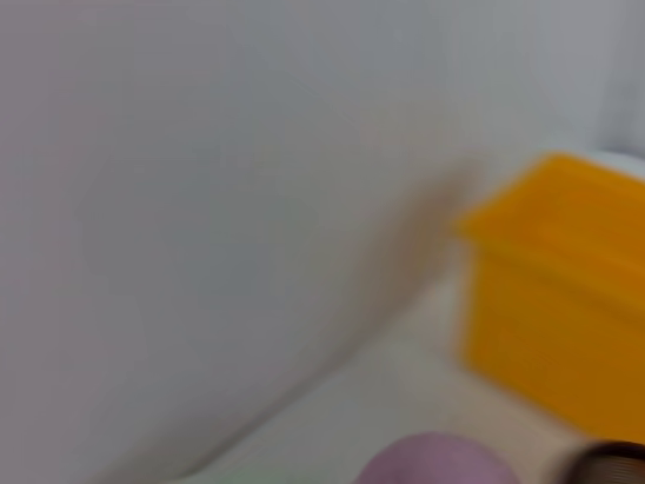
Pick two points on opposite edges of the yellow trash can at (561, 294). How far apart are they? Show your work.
Real span ≈ 18.5 cm
Endpoints: (561, 154), (561, 416)
Span in the image = 416 - 154 = 262 px
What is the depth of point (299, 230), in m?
0.408
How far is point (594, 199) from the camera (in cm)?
52.2
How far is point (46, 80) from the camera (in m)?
0.264
